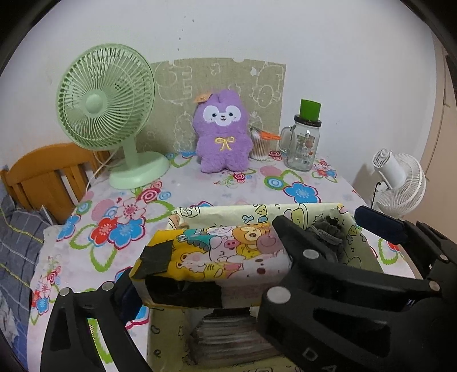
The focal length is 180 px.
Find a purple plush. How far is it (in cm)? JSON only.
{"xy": [224, 144], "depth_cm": 38.3}
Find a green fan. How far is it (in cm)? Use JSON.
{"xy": [107, 91], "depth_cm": 19.3}
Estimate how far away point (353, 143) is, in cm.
55.3
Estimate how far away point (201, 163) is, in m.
0.411
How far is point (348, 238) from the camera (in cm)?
15.7
